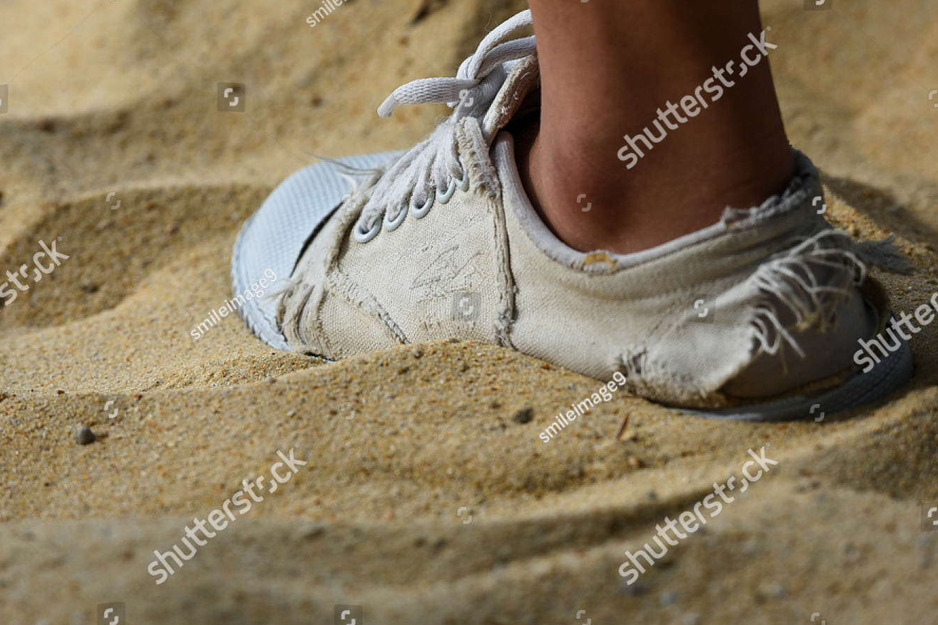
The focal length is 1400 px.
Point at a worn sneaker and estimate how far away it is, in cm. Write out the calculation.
Location: (554, 296)
Edges: (258, 212), (907, 348)
Apparent span = √((907 - 258)² + (348 - 212)²) = 663 px
Actual span ≈ 24.4 cm
Distance from the camera = focal length × actual span / apparent span = 1400 × 24.4 / 663 = 51.5 cm
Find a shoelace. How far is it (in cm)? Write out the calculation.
Location: (442, 145)
Edges: (364, 242), (524, 10)
Apparent span = √((524 - 364)² + (242 - 10)²) = 282 px
Actual span ≈ 11.1 cm
Distance from the camera = focal length × actual span / apparent span = 1400 × 11.1 / 282 = 55.1 cm
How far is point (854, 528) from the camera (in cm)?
43.8
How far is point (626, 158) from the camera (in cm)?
48.5
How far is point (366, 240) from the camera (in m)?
0.569
